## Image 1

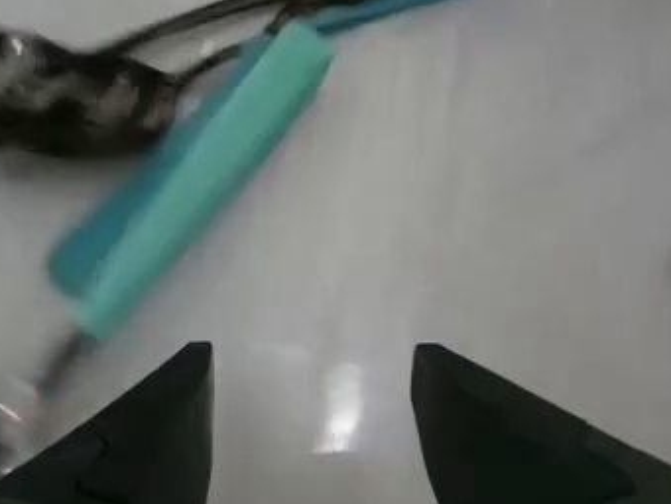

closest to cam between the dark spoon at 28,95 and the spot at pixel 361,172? dark spoon at 28,95
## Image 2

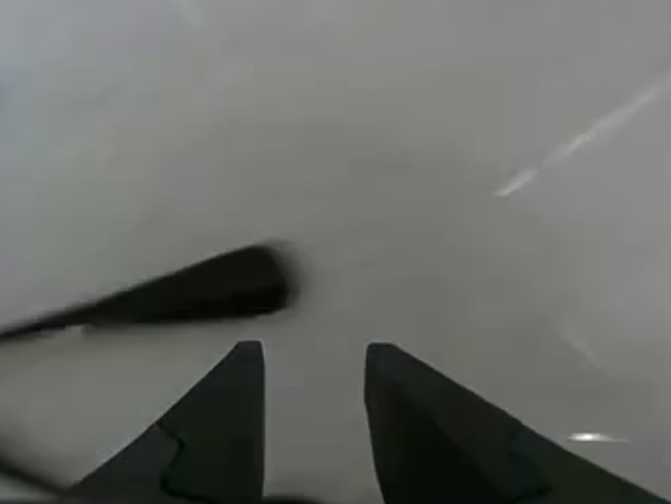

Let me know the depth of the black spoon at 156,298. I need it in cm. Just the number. 16.0
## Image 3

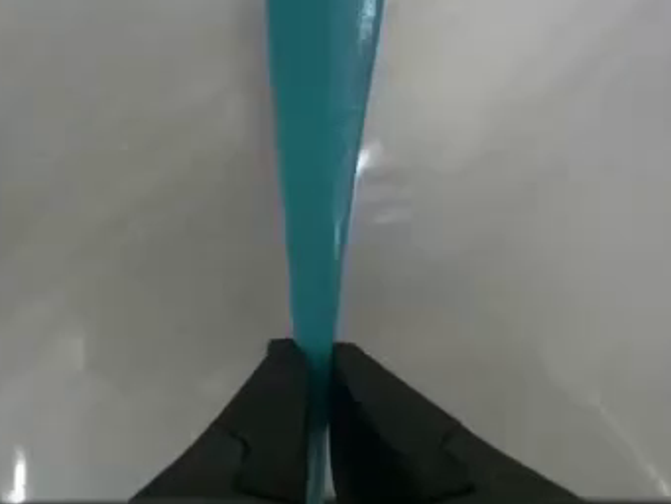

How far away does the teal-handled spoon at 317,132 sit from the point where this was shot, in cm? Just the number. 9.8
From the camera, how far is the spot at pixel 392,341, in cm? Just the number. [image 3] 12.3
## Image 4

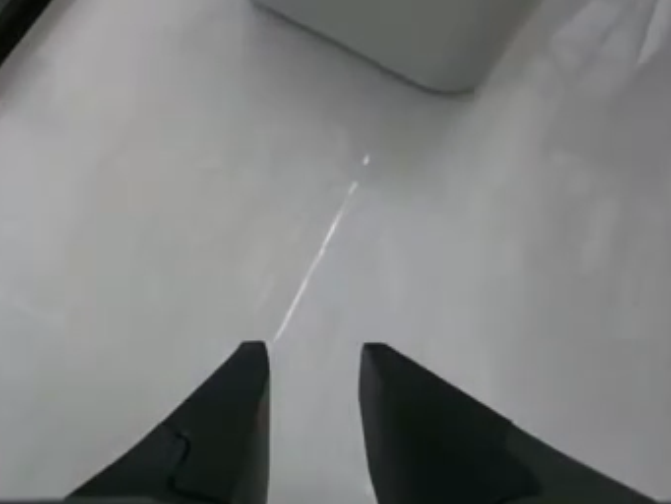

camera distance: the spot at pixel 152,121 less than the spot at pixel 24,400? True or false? false
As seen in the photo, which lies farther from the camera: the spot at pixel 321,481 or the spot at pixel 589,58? spot at pixel 589,58
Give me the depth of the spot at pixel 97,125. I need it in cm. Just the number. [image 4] 25.5
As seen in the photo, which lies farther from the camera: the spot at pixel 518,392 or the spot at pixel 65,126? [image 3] spot at pixel 518,392
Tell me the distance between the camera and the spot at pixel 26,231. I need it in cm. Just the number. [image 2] 16.6
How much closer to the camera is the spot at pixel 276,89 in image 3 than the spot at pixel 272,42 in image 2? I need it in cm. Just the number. 6.9
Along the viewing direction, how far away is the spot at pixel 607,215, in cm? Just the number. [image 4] 26.5
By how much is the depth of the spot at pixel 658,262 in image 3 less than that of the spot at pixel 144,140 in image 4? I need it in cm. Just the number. 12.1
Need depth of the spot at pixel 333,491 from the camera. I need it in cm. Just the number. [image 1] 17.0
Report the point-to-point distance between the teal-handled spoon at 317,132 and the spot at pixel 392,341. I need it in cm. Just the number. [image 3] 4.5
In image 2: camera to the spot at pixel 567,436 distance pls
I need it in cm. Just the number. 14.7
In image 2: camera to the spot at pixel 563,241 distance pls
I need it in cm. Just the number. 15.3
